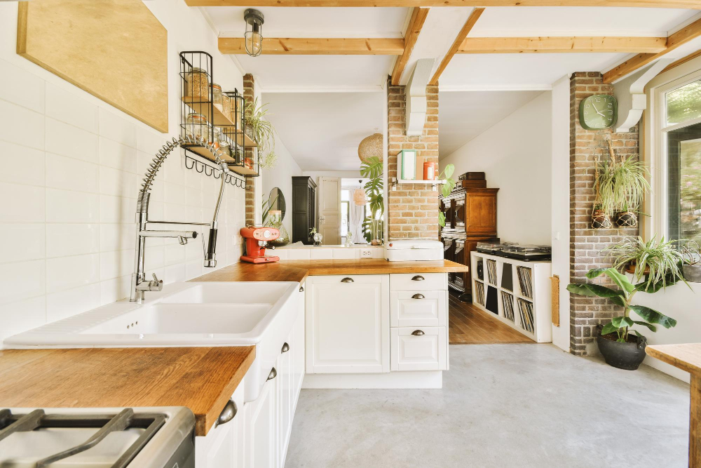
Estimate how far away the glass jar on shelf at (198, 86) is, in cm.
170.9
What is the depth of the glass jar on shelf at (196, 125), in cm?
177.4
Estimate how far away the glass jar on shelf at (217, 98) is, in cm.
181.4
